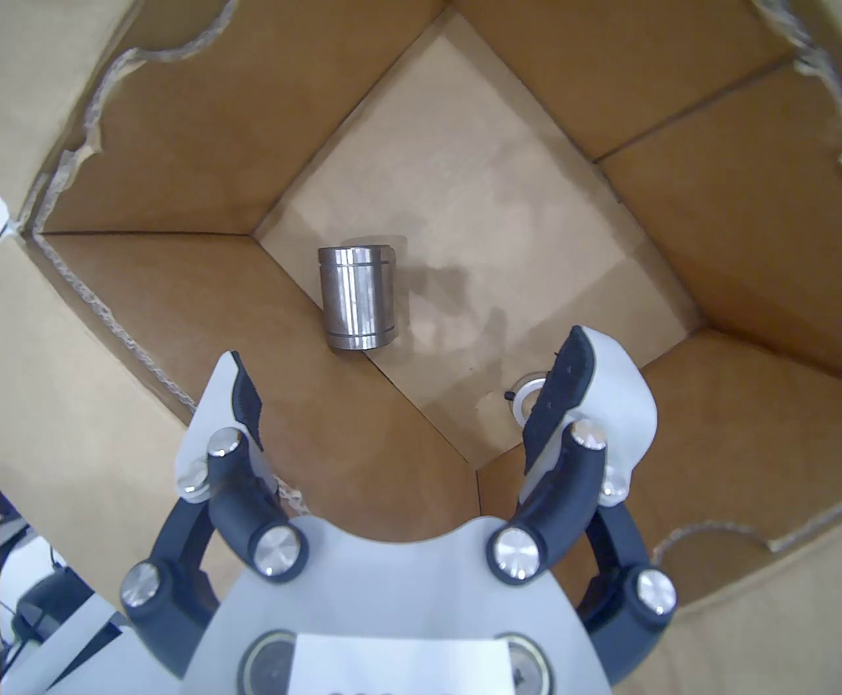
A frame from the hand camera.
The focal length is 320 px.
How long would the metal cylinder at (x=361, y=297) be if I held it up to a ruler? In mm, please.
73 millimetres

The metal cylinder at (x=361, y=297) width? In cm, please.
5.1 centimetres

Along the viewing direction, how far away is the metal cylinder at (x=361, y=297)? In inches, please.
8.3 inches

